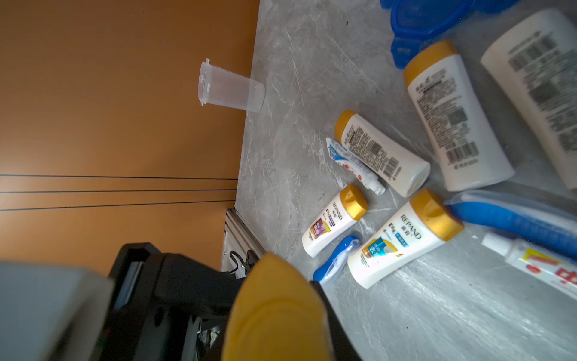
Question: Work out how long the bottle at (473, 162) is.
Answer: about 11.9 cm

